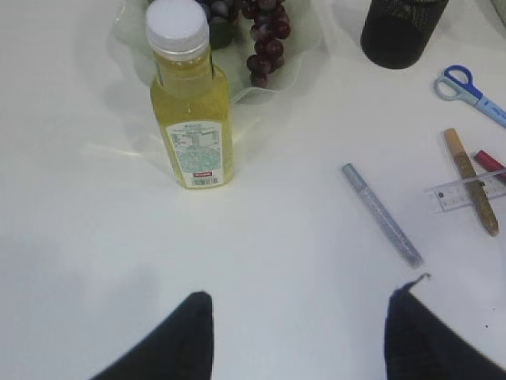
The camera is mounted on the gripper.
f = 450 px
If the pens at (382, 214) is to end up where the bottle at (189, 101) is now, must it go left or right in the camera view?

left

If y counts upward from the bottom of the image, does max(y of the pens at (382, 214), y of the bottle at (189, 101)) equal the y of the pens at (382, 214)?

no

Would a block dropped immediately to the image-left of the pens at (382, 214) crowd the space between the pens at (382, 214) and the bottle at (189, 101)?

yes

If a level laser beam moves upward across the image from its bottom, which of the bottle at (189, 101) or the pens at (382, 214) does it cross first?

the pens

